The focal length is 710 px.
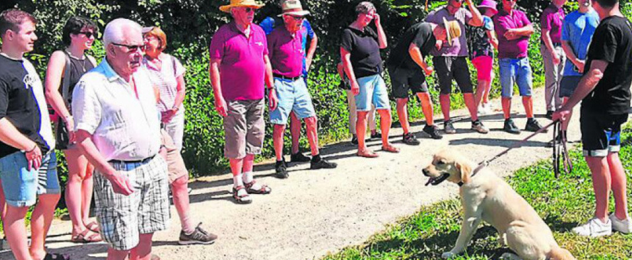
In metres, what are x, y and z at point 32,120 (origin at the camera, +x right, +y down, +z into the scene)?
(-2.12, -0.07, 5.50)

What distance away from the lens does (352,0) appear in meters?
11.4

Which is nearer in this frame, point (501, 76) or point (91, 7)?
point (91, 7)

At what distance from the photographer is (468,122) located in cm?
1052

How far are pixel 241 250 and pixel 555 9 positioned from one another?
5.83m

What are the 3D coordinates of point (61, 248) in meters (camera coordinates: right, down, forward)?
(-2.17, 1.02, 6.26)

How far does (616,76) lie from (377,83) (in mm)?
3774

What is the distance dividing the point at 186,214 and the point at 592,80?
11.4 feet

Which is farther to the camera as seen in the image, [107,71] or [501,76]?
[501,76]

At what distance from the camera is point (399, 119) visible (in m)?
9.62

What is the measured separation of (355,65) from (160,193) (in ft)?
14.5

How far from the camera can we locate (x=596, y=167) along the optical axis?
17.4ft

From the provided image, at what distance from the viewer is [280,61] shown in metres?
7.81

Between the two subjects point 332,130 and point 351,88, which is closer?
point 351,88

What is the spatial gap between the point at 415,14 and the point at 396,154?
3773 millimetres

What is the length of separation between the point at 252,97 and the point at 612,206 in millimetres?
3561

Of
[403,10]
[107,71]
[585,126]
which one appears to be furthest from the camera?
[403,10]

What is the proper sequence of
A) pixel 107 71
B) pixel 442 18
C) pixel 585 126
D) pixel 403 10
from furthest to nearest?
pixel 403 10 → pixel 442 18 → pixel 585 126 → pixel 107 71

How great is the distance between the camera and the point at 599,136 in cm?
524

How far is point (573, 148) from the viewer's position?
28.1 feet

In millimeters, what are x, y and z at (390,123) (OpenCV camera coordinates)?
(1025, -90, 9616)

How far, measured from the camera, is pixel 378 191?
7.45m

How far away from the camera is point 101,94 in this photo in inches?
168
